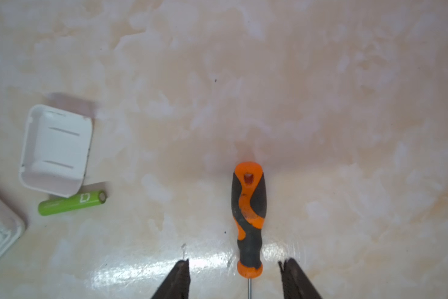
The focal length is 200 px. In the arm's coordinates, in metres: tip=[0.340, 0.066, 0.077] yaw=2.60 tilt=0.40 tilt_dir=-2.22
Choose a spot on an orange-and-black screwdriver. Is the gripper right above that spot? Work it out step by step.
Orange-and-black screwdriver: at (249, 215)
Spot straight below the gripper: (227, 216)
Gap right in the image ≈ 0.015 m
Gap up in the image ≈ 0.009 m
Image right, in the arm's axes = (cos(yaw), sin(yaw)) = (cos(2.60), sin(2.60)) = (-0.857, 0.516)
Image up, in the arm's axes = (-sin(yaw), cos(yaw)) = (-0.516, -0.857)
Move = gap right × image right + gap up × image up = 0.015 × (-0.857, 0.516) + 0.009 × (-0.516, -0.857) = (-0.017, 0.000) m
Target = tip + move = (0.340, 0.066) + (-0.017, 0.000) = (0.323, 0.066) m
Length of the move = √((-0.017)² + 0.000²) = 0.017 m
Lined up (within 0.02 m)? 0.017 < 0.02, so yes
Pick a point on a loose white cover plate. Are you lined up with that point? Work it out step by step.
Loose white cover plate: at (55, 152)
Spot straight below the gripper: (227, 216)
Gap right in the image ≈ -0.123 m
Gap up in the image ≈ 0.049 m
Image right, in the arm's axes = (cos(yaw), sin(yaw)) = (cos(2.60), sin(2.60)) = (-0.857, 0.516)
Image up, in the arm's axes = (-sin(yaw), cos(yaw)) = (-0.516, -0.857)
Move = gap right × image right + gap up × image up = -0.123 × (-0.857, 0.516) + 0.049 × (-0.516, -0.857) = (0.080, -0.105) m
Target = tip + move = (0.340, 0.066) + (0.080, -0.105) = (0.420, -0.039) m
Length of the move = √(0.080² + (-0.105)²) = 0.132 m
Lined up (within 0.02 m)? 0.132 ≥ 0.02, so no
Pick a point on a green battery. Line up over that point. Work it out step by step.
Green battery: at (72, 202)
Spot straight below the gripper: (227, 216)
Gap right in the image ≈ -0.111 m
Gap up in the image ≈ 0.015 m
Image right, in the arm's axes = (cos(yaw), sin(yaw)) = (cos(2.60), sin(2.60)) = (-0.857, 0.516)
Image up, in the arm's axes = (-sin(yaw), cos(yaw)) = (-0.516, -0.857)
Move = gap right × image right + gap up × image up = -0.111 × (-0.857, 0.516) + 0.015 × (-0.516, -0.857) = (0.087, -0.070) m
Target = tip + move = (0.340, 0.066) + (0.087, -0.070) = (0.427, -0.004) m
Length of the move = √(0.087² + (-0.070)²) = 0.112 m
Already lined up (within 0.02 m)? 0.112 ≥ 0.02, so no
